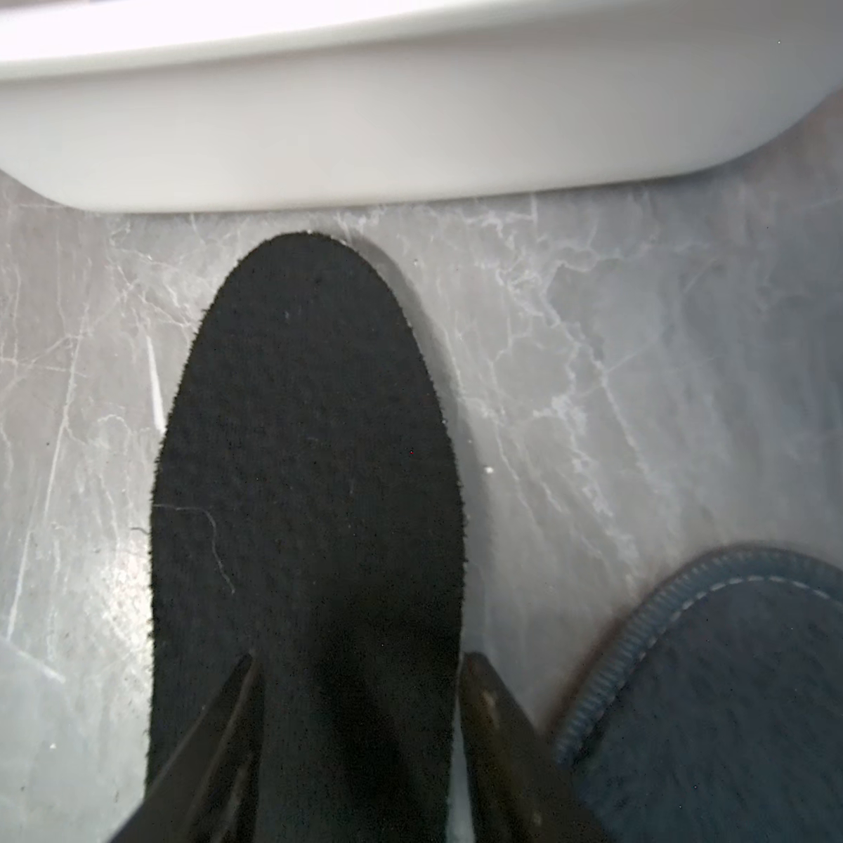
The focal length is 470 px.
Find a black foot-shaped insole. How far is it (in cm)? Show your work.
Location: (308, 546)
Edge pixels: (152, 537), (462, 540)
Size in the image = √((462 − 152)² + (540 − 537)²) = 310 px
Actual size ≈ 8.2 cm
Depth = focal length × actual size / size in the image = 470 × 8.2 / 310 = 12.4 cm
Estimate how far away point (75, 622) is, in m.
0.131
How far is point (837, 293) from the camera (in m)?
0.114
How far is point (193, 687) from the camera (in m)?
0.119
